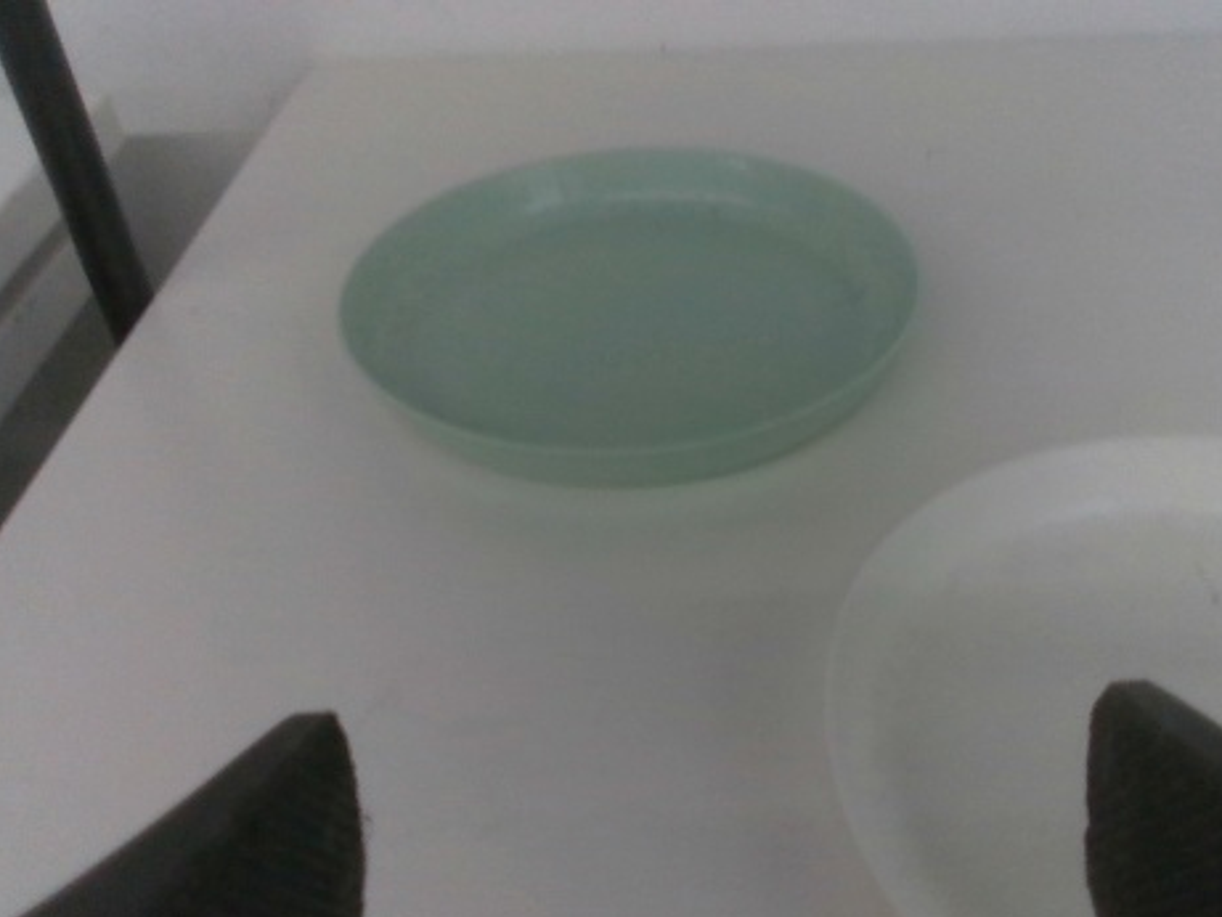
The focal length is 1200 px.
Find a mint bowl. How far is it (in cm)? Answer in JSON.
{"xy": [629, 316], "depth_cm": 41.2}
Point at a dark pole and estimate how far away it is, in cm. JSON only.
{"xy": [72, 160], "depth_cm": 39.4}
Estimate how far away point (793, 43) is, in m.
0.605
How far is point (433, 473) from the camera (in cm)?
35.7
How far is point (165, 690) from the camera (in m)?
0.296
